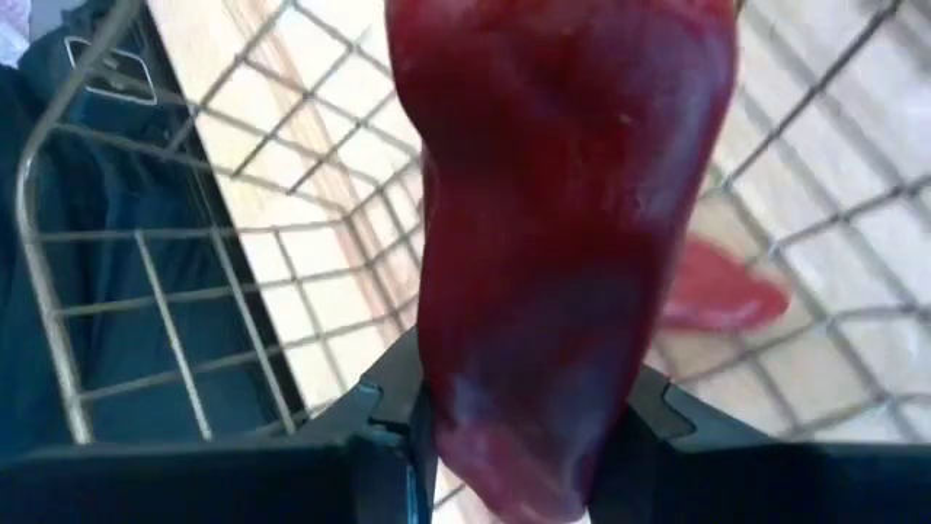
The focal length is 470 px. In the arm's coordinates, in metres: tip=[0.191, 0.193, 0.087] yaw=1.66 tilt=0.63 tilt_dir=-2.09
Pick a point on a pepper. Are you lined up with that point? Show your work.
Pepper: at (563, 93)
Going straight down, the gripper lands at: (613, 301)
Offset right in the picture ~ 0.029 m (as if seen from straight overhead; perspective puts the point's pixel left of the landing spot)
Offset up in the picture ~ 0.038 m
Picture right, in the arm's axes = (cos(yaw), sin(yaw)) = (cos(1.66), sin(1.66)) = (-0.089, 0.996)
Picture up, in the arm's axes = (-sin(yaw), cos(yaw)) = (-0.996, -0.089)
Move = offset right * picture right + offset up * picture up = 0.029 * (-0.089, 0.996) + 0.038 * (-0.996, -0.089) = (-0.040, 0.026) m
New position = tip + move = (0.191, 0.193) + (-0.040, 0.026) = (0.151, 0.219) m
Distance to move = sqrt((-0.040)**2 + 0.026**2) = 0.048 m
Lined up (within 0.02 m)? 0.048 >= 0.02, so no
